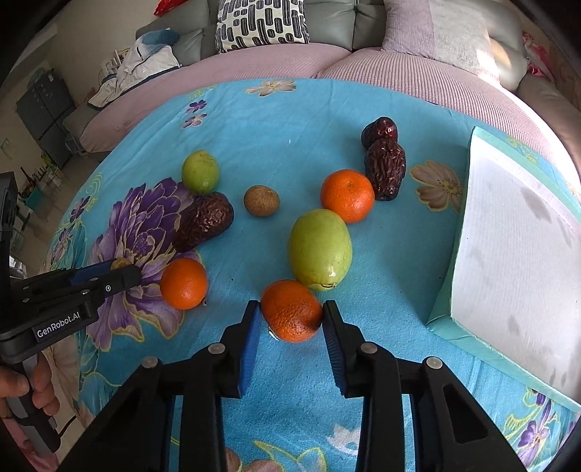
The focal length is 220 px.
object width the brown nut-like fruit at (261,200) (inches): 1
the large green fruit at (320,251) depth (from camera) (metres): 0.12
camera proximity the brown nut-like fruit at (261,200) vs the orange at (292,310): orange
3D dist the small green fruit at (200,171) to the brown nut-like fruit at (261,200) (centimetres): 7
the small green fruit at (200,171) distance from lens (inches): 7
